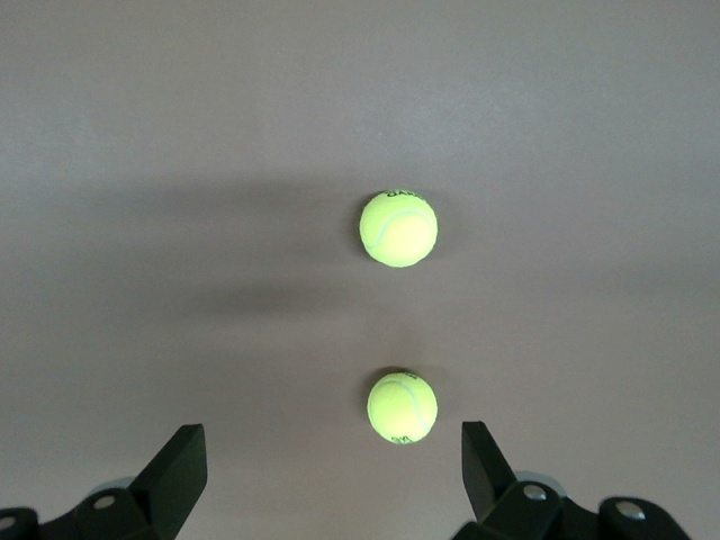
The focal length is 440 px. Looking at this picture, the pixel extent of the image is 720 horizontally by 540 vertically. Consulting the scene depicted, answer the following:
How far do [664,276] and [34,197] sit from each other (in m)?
0.613

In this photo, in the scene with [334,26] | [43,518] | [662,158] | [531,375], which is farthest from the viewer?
[43,518]

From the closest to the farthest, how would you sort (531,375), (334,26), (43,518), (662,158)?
1. (334,26)
2. (662,158)
3. (531,375)
4. (43,518)

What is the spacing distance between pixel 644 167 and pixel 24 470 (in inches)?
28.11

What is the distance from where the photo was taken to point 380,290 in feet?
1.414

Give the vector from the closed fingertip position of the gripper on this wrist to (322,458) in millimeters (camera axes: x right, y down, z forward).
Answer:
(-34, 146, 314)

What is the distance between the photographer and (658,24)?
37.3 centimetres

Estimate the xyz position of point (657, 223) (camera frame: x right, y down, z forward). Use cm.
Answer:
(28.5, -4.7, 41.7)

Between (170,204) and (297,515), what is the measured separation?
37.1 cm

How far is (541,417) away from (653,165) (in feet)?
0.909

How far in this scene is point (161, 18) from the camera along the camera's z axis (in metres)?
0.366

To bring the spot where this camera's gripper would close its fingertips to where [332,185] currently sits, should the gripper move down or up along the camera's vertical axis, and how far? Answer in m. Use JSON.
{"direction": "up", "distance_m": 0.140}

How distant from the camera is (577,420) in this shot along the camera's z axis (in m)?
0.471

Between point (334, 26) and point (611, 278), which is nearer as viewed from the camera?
point (334, 26)

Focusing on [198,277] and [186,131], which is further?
[198,277]

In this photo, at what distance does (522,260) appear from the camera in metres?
0.425

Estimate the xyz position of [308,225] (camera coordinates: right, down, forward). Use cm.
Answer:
(-5.1, -4.4, 41.3)

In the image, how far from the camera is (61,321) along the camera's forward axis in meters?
0.433

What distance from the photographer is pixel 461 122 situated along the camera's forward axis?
0.391 metres

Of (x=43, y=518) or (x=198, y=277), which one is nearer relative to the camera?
(x=198, y=277)

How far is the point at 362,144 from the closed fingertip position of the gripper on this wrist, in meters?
0.290

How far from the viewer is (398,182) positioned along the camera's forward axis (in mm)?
404

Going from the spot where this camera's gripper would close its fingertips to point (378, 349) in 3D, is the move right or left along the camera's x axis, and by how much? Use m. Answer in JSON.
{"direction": "right", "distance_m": 0.027}

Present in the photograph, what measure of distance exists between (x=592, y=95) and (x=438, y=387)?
1.037ft

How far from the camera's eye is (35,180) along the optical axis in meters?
0.398

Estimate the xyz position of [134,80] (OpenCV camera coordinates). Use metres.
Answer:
(-0.200, -0.168, 0.378)

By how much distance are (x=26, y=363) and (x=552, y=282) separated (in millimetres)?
542
